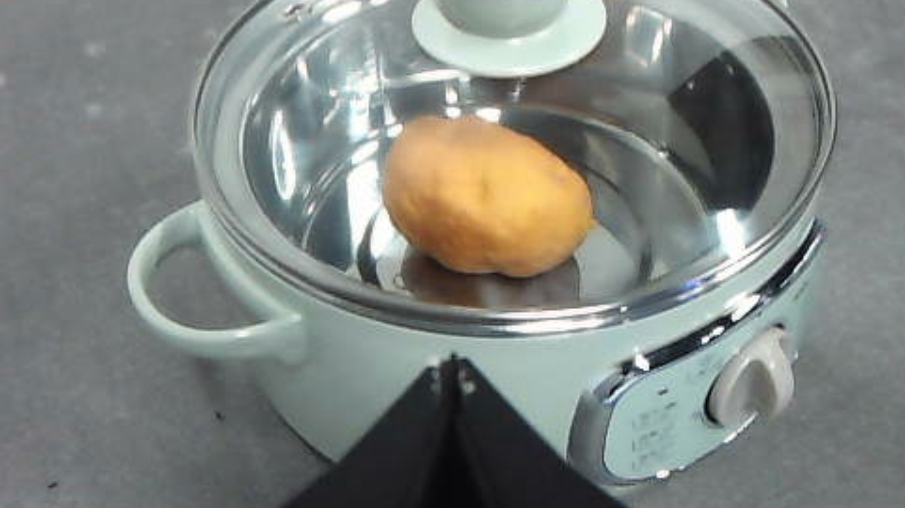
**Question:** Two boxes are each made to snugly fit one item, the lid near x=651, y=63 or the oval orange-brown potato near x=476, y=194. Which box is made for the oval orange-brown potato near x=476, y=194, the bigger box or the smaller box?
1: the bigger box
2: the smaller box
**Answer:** 2

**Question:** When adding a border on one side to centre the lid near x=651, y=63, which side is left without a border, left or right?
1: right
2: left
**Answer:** 2

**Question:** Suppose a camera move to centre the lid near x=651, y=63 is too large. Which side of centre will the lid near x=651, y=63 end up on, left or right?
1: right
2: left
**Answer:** 2

